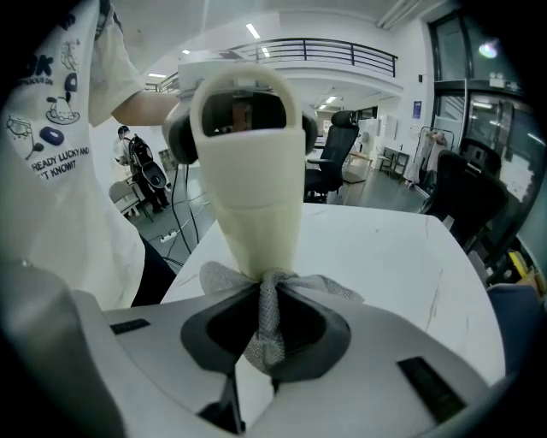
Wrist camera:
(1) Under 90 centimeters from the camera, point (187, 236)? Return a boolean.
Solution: False
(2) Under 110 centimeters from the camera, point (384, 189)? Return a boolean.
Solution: False
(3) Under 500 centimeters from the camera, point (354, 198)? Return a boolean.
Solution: True
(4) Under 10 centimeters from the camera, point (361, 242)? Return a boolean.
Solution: False
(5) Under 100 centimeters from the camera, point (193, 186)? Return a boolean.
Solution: False
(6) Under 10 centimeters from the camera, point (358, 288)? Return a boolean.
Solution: False
